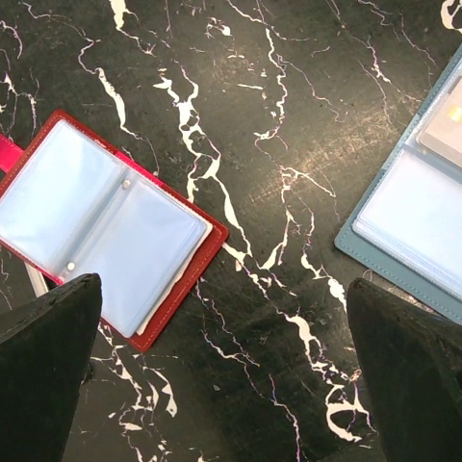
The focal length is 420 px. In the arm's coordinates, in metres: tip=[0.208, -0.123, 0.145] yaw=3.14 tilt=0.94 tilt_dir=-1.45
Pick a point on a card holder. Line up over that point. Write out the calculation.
Card holder: pixel (453, 225)
Where the gripper would land: (257, 272)
Error right in the image ≈ 0.120 m
Error up in the image ≈ 0.029 m
Image right, in the arm's axes = (cos(yaw), sin(yaw)) = (cos(3.14), sin(3.14)) = (-1.000, 0.002)
Image up, in the arm's axes = (-sin(yaw), cos(yaw)) = (-0.002, -1.000)
Move = error right × image right + error up × image up = 0.120 × (-1.000, 0.002) + 0.029 × (-0.002, -1.000) = (-0.120, -0.029) m
New position = tip + move = (0.208, -0.123) + (-0.120, -0.029) = (0.088, -0.152) m
Distance to move = √((-0.120)² + (-0.029)²) = 0.123 m
Already lined up (within 0.02 m)? 0.123 ≥ 0.02, so no
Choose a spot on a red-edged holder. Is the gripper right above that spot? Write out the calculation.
Red-edged holder: pixel (98, 231)
Where the gripper would land: (257, 272)
Error right in the image ≈ -0.110 m
Error up in the image ≈ 0.028 m
Image right, in the arm's axes = (cos(yaw), sin(yaw)) = (cos(3.14), sin(3.14)) = (-1.000, 0.002)
Image up, in the arm's axes = (-sin(yaw), cos(yaw)) = (-0.002, -1.000)
Move = error right × image right + error up × image up = -0.110 × (-1.000, 0.002) + 0.028 × (-0.002, -1.000) = (0.110, -0.028) m
New position = tip + move = (0.208, -0.123) + (0.110, -0.028) = (0.318, -0.151) m
Distance to move = √(0.110² + (-0.028)²) = 0.114 m
Lined up (within 0.02 m)? 0.114 ≥ 0.02, so no
